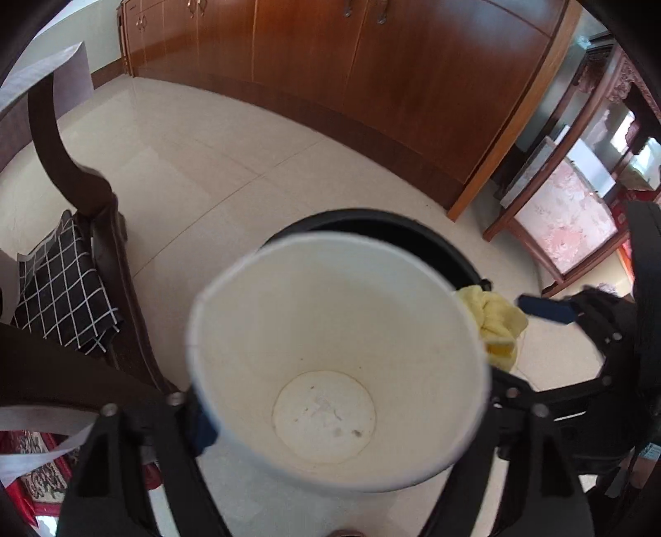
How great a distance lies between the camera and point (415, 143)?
0.531 m

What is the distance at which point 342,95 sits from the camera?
21.24 inches

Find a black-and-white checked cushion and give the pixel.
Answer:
(62, 289)

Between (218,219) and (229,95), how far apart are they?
27.39 inches

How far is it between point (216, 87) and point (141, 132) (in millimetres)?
371

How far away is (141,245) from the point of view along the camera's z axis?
44.2cm

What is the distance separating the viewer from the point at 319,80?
0.535m

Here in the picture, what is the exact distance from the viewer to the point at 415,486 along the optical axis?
1.036 ft

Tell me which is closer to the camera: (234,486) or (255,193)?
(234,486)

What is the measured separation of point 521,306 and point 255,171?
0.616m

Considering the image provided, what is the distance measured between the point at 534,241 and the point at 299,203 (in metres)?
0.639

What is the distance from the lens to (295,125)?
2.315ft

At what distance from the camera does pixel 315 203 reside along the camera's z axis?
55.5cm

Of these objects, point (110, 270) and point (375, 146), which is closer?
point (110, 270)

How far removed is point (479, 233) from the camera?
0.610m

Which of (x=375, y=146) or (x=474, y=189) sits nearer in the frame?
(x=474, y=189)

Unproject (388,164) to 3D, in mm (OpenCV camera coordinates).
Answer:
(183, -326, 635)

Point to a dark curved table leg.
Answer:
[71, 164]

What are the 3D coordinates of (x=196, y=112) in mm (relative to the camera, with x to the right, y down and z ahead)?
(-477, -642, 709)
